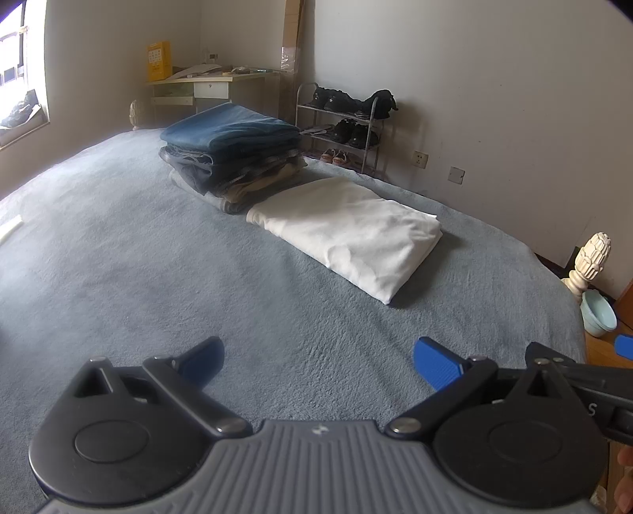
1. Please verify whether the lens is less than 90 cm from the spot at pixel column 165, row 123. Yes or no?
no
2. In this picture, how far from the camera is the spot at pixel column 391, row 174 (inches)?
68.8
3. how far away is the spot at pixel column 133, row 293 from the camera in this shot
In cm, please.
38.3
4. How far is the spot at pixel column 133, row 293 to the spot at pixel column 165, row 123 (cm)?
193.3
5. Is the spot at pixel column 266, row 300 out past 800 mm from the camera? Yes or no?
no
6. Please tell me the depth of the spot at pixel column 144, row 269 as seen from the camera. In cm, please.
42.3
